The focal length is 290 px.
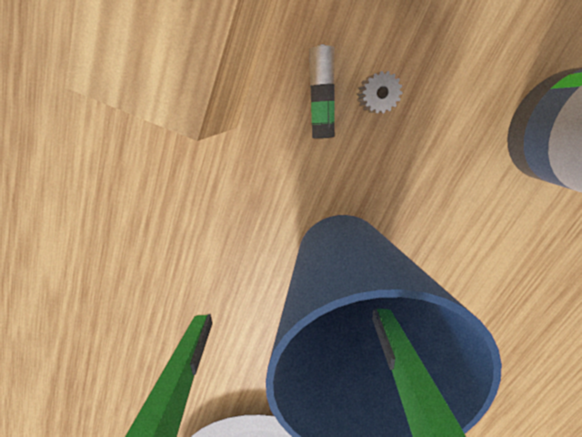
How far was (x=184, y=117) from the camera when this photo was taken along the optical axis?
0.371ft

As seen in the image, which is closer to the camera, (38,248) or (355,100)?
(355,100)

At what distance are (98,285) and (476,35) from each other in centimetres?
31.3

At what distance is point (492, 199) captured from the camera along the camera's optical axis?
20.6 cm

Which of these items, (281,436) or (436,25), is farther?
(281,436)

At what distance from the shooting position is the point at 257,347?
0.837 ft

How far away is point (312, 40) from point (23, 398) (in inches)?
15.79

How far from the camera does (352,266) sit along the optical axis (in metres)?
0.123

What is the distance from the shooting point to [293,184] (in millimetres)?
204

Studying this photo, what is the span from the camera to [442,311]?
0.467 ft

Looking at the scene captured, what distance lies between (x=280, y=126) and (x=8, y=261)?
0.775 feet

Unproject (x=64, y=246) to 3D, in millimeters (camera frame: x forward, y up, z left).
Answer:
(224, -21, 173)

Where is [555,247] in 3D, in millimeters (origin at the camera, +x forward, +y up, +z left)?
(217, -21, -195)

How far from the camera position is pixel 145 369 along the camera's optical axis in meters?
0.266

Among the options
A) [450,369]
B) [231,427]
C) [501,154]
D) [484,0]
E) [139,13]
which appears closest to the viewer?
[139,13]

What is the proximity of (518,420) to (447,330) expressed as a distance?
24.3 centimetres

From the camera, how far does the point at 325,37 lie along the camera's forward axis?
0.568 ft

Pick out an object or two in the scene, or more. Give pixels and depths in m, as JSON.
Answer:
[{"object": "block", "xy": [170, 59], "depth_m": 0.106}, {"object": "cup", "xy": [346, 347], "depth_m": 0.183}, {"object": "gear", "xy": [385, 92], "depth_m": 0.171}, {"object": "battery", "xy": [322, 91], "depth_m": 0.170}]
